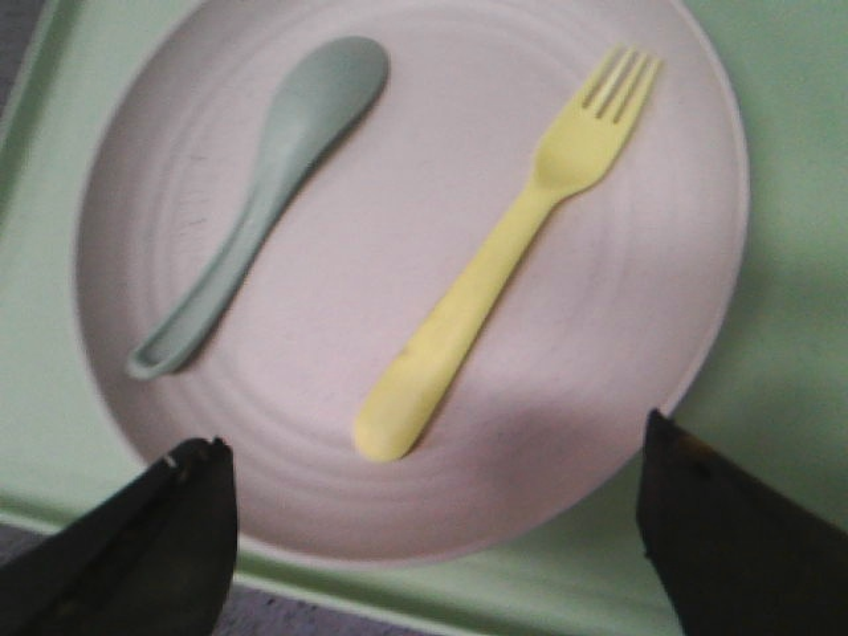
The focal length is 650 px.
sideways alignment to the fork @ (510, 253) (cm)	right: 2.7
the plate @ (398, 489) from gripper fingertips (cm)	10.1
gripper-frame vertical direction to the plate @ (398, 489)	down
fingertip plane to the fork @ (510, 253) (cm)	11.6
